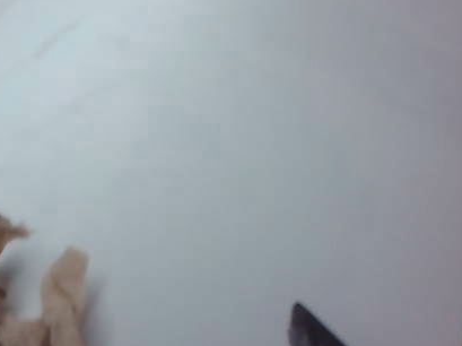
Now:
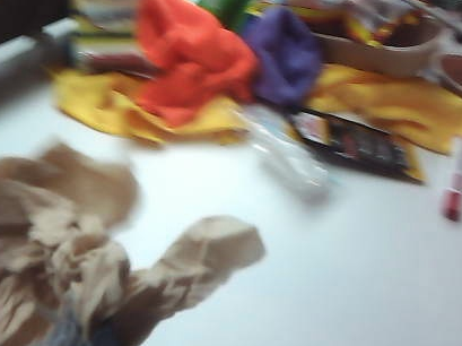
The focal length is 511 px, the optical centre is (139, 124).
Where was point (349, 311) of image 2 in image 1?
[287, 6]
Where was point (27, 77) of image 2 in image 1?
out of view
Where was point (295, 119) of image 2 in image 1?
out of view
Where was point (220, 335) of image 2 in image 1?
[105, 21]
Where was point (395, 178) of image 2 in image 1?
out of view
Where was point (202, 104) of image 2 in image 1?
out of view
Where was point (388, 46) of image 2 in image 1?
out of view
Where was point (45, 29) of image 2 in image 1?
out of view
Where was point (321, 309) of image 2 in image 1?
[250, 0]
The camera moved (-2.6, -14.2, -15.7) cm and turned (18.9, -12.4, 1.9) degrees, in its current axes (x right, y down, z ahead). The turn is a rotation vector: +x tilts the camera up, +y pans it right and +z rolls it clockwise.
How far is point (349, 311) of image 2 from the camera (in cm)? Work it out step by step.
Match in image 1: (287, 6)
Lens distortion: small
Without the rotation = (287, 6) rotated by (-18.9, 12.4, -1.9) degrees = (411, 167)
Parallax in y = 167 - 311 = -144 px
Pixels from centre = 167 - 124 = 43 px
Depth = (focal length * move down - pixels from centre * move ahead) / parallax = (511 * (-14.2) - 43 * (-15.7)) / (-144) = (-7256.2 - (-675.1)) / (-144) = -6581.1 / (-144) = 45.7 cm
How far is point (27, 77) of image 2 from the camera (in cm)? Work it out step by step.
Match in image 1: out of view, so can't triangulate
Estimated depth: about 71.9 cm
